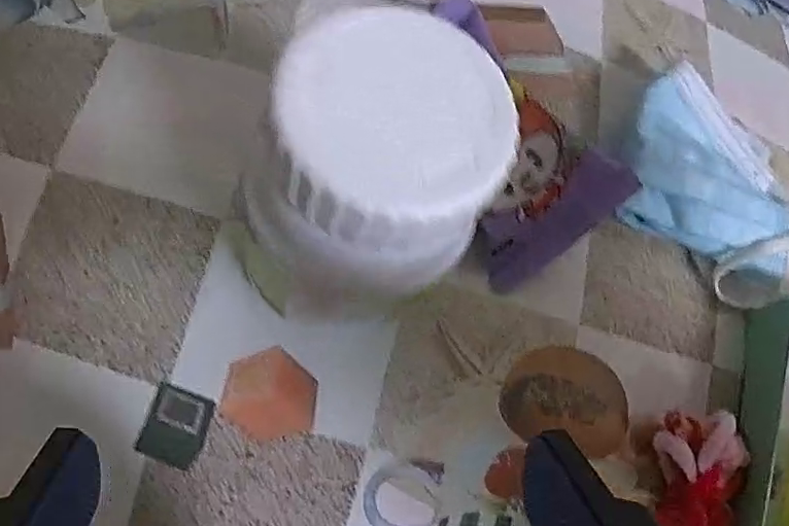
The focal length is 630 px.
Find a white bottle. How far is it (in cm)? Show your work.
Position in the image: (391, 131)
Endpoints: (265, 135), (488, 203)
Span in pixels = sqrt((488 - 265)^2 + (203 - 135)^2) = 233 px
Real span: about 4.3 cm
Distance from the camera = focal length * real span / span in pixels = 630 * 4.3 / 233 = 11.6 cm
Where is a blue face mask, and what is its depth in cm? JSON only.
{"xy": [712, 197], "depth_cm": 20.8}
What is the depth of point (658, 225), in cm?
21.9
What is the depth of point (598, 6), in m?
0.260
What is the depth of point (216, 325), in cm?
20.3
